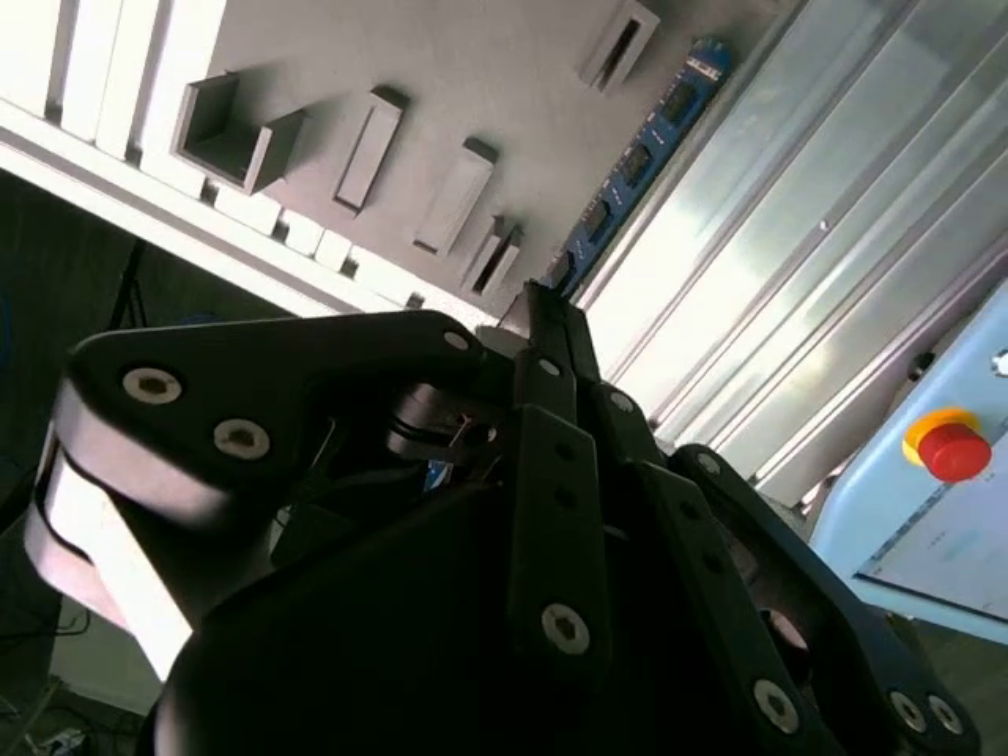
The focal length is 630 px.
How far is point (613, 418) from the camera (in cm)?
12.5
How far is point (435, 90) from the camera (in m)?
0.28
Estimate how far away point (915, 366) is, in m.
0.32
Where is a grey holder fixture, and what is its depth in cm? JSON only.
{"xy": [246, 156], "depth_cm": 28.5}
